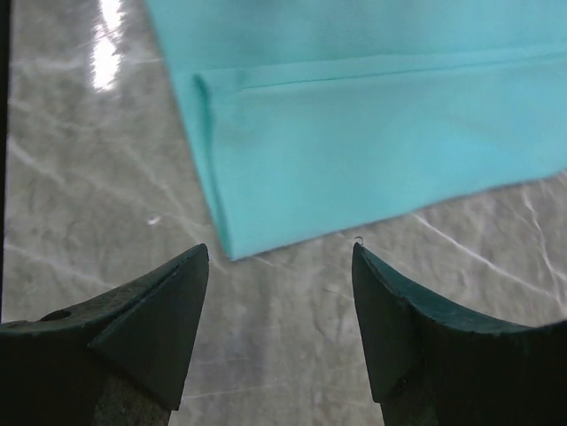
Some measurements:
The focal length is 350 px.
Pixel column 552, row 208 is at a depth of 29.0 cm.
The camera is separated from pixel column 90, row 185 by 19.0 cm.
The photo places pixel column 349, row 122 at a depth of 22.7 cm.
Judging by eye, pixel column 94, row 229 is 19.3 cm from the camera.
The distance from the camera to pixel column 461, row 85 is 24.8 cm.
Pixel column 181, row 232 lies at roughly 20.7 cm from the camera.
